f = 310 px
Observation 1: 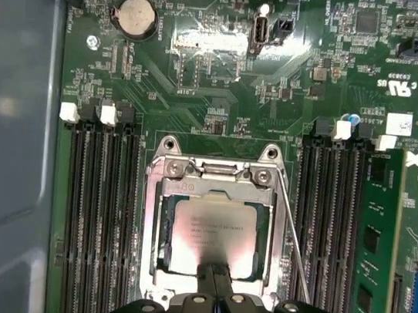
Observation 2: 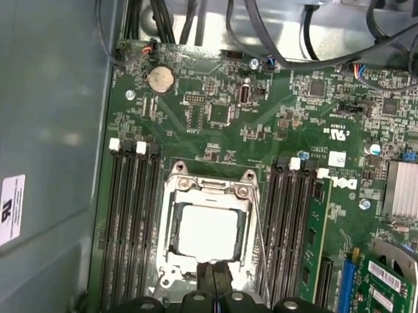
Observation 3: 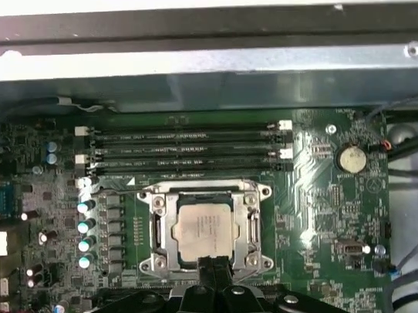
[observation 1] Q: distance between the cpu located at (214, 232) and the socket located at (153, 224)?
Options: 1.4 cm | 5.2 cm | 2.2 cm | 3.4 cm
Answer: 3.4 cm
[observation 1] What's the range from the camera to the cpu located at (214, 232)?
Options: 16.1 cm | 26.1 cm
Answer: 16.1 cm
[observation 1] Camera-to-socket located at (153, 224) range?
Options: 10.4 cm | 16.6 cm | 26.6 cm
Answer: 16.6 cm
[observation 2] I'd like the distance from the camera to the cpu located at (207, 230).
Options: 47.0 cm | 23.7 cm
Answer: 23.7 cm
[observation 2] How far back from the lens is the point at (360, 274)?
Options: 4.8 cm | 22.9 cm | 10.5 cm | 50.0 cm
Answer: 22.9 cm
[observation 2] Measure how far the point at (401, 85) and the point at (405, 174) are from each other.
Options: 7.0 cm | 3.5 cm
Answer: 7.0 cm
